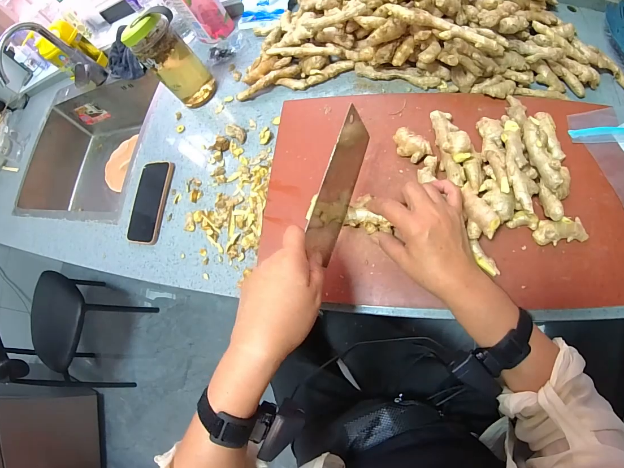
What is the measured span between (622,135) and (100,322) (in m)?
2.06

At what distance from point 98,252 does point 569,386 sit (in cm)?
76.4

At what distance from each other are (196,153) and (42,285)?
1369 millimetres

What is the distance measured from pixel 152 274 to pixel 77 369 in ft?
4.81

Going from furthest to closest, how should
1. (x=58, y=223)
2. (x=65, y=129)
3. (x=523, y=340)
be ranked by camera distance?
(x=65, y=129) → (x=58, y=223) → (x=523, y=340)

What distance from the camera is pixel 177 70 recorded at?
519 mm

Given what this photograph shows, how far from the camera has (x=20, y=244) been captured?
0.72m

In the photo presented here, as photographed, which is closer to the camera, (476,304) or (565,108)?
(476,304)

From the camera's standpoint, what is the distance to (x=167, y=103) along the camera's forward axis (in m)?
0.63

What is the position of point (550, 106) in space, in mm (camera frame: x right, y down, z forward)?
(344, -181, 389)

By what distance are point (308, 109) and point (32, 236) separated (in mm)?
786

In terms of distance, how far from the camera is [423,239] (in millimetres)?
340

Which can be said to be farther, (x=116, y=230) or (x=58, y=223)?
(x=58, y=223)

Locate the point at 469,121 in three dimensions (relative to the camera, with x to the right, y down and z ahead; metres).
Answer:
(0.214, -0.152, 0.420)

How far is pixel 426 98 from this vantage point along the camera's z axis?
449 millimetres

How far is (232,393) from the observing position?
26.9cm

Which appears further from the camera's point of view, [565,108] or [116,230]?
[116,230]

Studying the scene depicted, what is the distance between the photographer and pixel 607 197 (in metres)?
0.34

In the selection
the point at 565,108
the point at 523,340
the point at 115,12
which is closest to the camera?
the point at 523,340

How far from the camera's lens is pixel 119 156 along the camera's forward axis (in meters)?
0.86

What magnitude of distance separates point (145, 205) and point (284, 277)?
37.3 cm

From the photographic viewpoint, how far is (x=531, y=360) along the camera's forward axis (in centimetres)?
29.6

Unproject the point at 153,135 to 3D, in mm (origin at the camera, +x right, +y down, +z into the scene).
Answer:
(-313, -191, 611)
